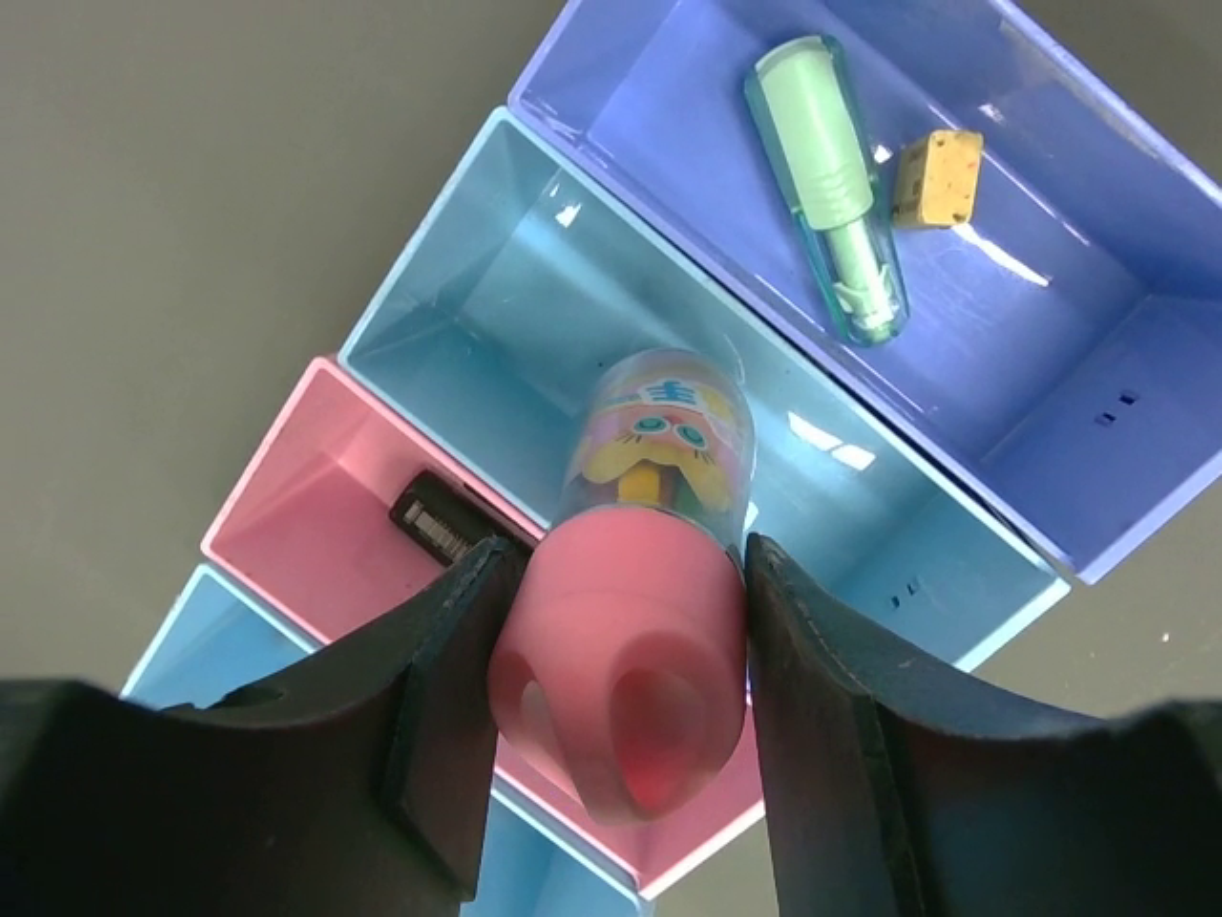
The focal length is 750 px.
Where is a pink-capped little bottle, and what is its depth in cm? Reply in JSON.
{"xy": [617, 673], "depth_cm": 10.8}
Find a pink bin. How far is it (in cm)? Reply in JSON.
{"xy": [302, 533], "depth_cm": 23.7}
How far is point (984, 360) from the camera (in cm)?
22.2
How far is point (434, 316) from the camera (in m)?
0.220
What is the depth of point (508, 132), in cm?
16.7
